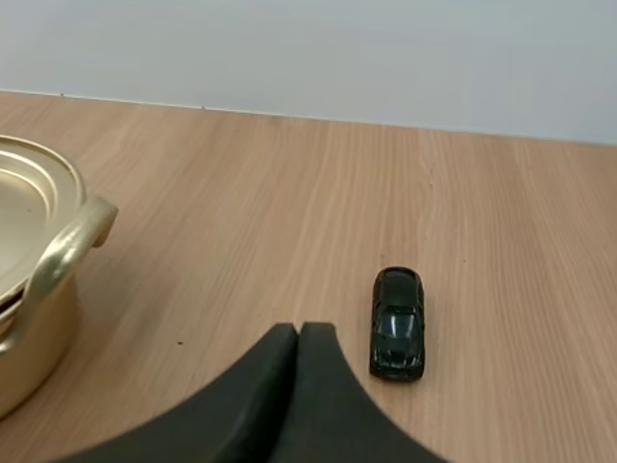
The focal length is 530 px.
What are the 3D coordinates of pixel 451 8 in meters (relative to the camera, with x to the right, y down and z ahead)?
(0.115, -0.180, 0.405)

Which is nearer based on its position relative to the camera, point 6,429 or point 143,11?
point 6,429

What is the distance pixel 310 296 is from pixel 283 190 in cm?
11.1

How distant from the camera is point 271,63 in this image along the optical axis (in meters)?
0.46

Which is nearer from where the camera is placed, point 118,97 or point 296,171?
point 296,171

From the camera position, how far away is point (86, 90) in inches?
20.22

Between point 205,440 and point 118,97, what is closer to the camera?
point 205,440

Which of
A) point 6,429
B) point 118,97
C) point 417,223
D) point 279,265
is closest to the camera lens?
point 6,429

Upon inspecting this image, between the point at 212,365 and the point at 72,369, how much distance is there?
0.221 ft

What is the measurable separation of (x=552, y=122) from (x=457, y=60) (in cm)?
10.6

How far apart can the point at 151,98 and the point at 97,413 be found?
1.089 feet

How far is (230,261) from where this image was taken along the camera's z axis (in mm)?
334

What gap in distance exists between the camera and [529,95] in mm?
438

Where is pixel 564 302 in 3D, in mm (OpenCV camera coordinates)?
(152, 42, 301)

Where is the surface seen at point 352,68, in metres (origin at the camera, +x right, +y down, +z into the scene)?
(0.039, -0.143, 0.452)

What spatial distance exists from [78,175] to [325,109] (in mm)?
261

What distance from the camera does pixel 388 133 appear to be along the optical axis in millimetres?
465

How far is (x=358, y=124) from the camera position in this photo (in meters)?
0.48

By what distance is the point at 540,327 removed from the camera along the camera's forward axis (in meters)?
0.29

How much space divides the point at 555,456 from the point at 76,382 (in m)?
0.23

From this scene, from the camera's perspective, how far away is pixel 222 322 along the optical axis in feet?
0.97

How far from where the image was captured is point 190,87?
0.49 metres

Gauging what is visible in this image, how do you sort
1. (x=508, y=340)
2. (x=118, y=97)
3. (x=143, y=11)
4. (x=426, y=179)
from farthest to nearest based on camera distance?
1. (x=118, y=97)
2. (x=143, y=11)
3. (x=426, y=179)
4. (x=508, y=340)
